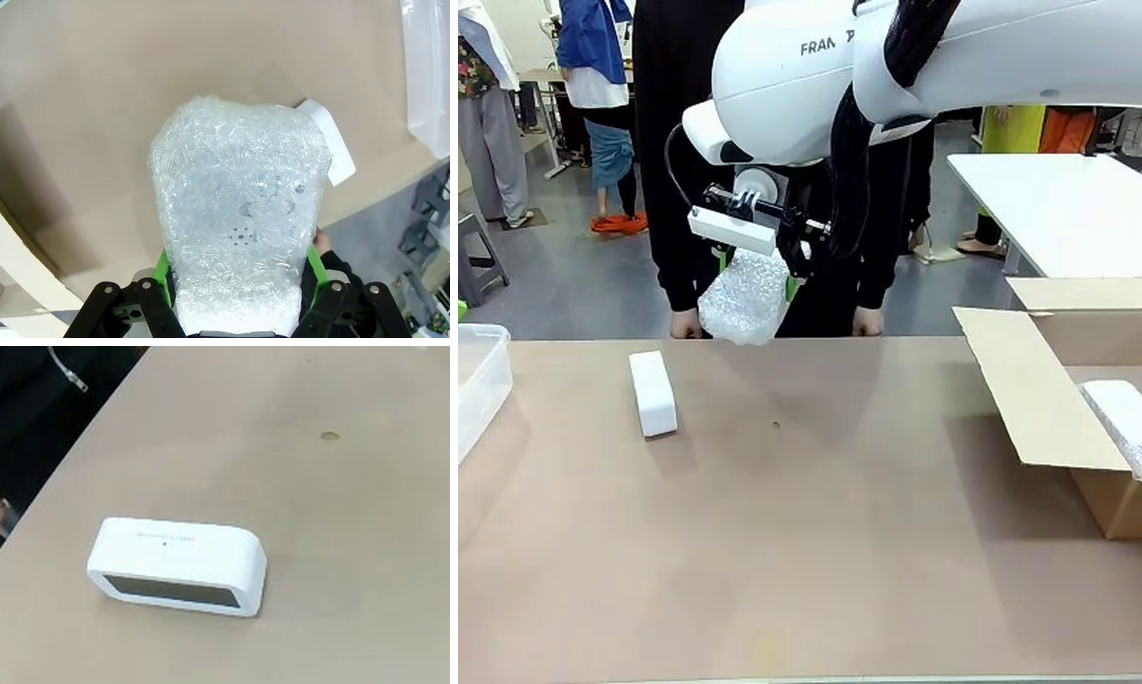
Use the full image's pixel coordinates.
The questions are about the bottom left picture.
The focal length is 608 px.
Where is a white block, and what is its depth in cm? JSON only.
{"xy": [178, 567], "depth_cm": 45.0}
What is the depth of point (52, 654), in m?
0.520
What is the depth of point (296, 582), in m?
0.506
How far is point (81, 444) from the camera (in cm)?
59.9
